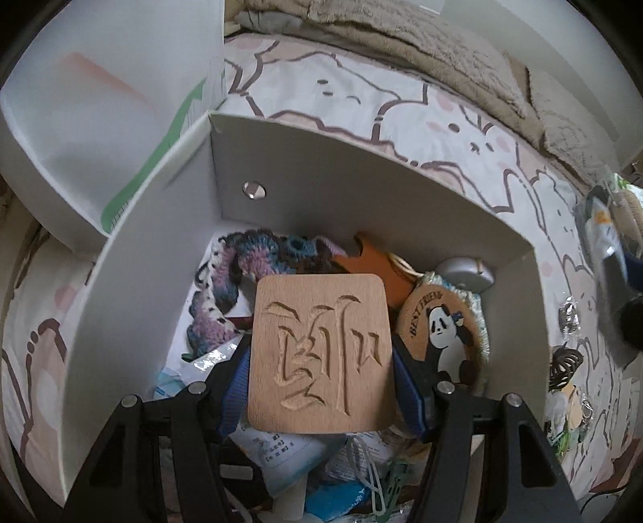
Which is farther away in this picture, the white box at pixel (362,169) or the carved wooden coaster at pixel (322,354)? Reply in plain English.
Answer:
I think the white box.
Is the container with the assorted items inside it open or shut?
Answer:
Open
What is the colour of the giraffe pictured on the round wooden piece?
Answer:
The animal pictured on the round wooden piece is a black and white panda, not a giraffe.
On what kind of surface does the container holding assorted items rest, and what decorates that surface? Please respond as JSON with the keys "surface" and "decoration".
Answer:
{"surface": "fabric bedding", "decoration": "cartoon animal outlines"}
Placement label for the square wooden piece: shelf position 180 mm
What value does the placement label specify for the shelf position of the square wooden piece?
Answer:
180 mm
